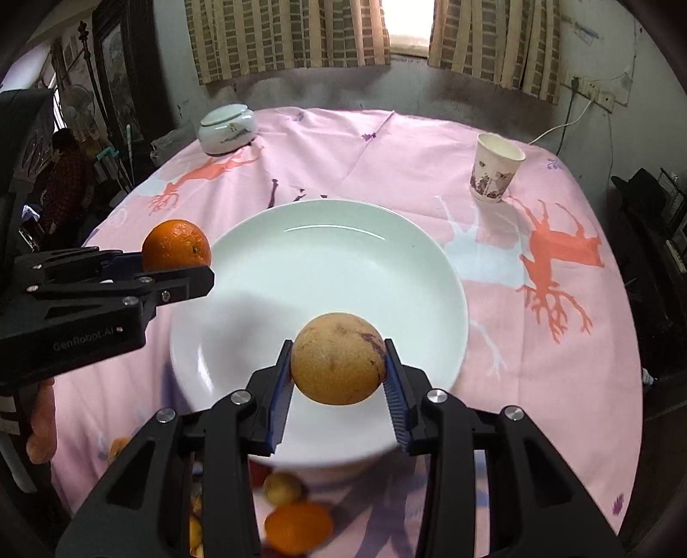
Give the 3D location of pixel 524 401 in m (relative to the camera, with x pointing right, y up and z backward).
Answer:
(0.152, -0.101, -0.162)

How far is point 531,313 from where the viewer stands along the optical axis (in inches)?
8.22

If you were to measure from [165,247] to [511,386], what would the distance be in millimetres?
269

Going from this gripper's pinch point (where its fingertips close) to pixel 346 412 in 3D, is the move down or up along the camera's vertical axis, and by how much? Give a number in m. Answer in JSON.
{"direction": "down", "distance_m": 0.061}

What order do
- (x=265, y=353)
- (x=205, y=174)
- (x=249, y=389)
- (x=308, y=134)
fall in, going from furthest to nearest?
(x=308, y=134)
(x=205, y=174)
(x=265, y=353)
(x=249, y=389)

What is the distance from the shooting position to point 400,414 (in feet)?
0.244

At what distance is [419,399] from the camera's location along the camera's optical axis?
0.249 feet

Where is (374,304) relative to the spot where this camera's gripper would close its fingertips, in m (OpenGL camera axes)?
(0.029, 0.016, -0.102)

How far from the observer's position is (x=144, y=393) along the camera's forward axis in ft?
0.623

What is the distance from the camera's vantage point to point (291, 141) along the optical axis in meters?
0.460

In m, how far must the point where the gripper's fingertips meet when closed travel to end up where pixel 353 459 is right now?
0.074

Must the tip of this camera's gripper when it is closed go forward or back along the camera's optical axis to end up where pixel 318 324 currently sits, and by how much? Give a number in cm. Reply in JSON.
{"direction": "back", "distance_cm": 1.9}

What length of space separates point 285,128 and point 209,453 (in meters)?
0.603

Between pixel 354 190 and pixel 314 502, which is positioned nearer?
pixel 314 502

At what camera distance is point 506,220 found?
287 mm

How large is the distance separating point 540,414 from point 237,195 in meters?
0.457

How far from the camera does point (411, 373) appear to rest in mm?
91

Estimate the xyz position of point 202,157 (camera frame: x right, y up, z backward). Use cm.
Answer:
(-30.6, 27.4, -48.4)

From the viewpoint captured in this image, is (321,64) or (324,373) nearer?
(324,373)

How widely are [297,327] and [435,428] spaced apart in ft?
0.567

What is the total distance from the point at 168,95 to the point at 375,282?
1752 mm

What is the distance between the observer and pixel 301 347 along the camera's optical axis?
0.104m

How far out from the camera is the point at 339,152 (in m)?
0.416

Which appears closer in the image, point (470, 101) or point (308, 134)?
point (308, 134)

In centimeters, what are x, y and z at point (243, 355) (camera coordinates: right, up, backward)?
(-8.3, -6.4, -21.0)

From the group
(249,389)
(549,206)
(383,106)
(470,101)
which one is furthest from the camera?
(383,106)

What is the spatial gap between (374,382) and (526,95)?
43.51 inches
